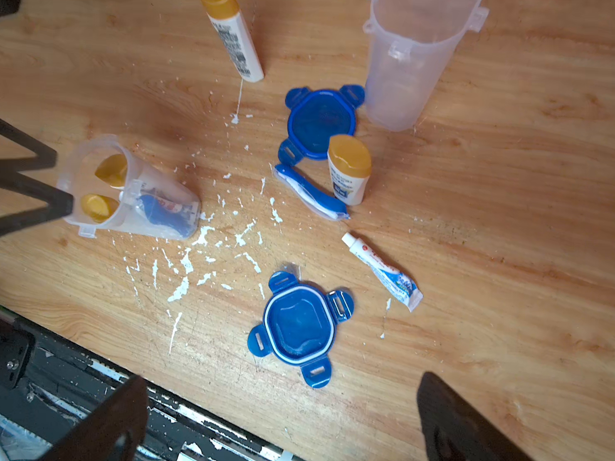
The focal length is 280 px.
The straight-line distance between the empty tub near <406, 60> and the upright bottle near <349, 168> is 8.9 centimetres.
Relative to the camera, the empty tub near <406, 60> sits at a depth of 22.7 centimetres.
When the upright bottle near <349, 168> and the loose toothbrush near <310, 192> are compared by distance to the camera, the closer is the upright bottle.
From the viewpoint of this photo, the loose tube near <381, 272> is 31.2 centimetres away.
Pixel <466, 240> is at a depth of 32.2 centimetres.
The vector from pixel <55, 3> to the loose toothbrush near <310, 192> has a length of 58.2 centimetres.
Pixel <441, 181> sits 33.5 centimetres from the camera.
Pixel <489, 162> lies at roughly 33.2 centimetres from the camera.
